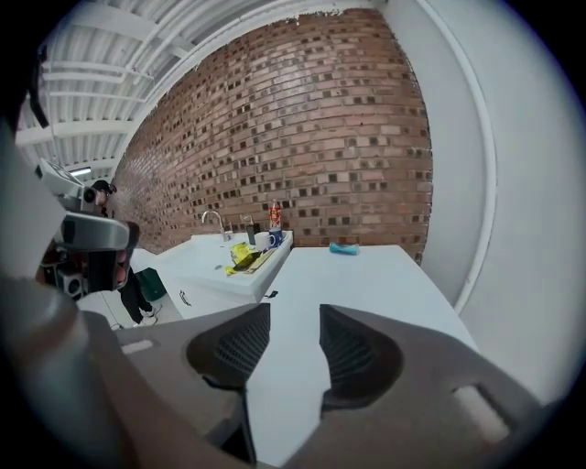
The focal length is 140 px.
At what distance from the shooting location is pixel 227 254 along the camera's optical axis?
77.9 centimetres

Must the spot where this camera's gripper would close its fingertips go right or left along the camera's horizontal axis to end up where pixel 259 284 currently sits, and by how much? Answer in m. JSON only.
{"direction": "left", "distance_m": 0.122}

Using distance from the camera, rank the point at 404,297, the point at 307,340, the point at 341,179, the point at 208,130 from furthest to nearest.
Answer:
the point at 208,130
the point at 341,179
the point at 404,297
the point at 307,340

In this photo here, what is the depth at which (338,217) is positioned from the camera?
77.5cm

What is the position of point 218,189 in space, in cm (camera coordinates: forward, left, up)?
(93.0, 55.8, 33.3)

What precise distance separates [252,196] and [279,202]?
0.198 metres

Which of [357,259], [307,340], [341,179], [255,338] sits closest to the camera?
[255,338]

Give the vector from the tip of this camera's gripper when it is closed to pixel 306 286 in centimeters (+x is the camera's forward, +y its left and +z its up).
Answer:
(37.0, -5.2, -13.4)

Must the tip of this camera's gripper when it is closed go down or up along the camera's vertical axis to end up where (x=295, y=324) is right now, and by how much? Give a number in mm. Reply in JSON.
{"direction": "down", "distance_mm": 188}

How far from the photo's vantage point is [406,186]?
1.992 ft

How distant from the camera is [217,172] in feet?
2.910

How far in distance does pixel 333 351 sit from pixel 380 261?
0.586m

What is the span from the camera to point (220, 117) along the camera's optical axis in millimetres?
738

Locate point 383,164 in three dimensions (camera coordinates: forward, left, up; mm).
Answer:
(609, -470, 365)

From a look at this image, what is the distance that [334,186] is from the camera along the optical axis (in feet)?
2.367

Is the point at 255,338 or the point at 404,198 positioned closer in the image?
the point at 255,338

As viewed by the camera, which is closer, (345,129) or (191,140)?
(345,129)

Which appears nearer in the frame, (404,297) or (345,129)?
(404,297)

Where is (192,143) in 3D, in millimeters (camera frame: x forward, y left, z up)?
(857, 817, 735)

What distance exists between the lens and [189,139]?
2.797 feet

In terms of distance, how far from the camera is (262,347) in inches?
3.63

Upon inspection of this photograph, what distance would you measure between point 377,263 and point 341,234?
0.300 m

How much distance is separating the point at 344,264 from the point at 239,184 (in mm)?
809

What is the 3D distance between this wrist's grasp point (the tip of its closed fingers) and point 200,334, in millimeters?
68

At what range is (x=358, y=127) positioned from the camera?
57.9 centimetres

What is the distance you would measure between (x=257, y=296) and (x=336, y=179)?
0.684 metres

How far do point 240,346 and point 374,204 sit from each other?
81.9 cm
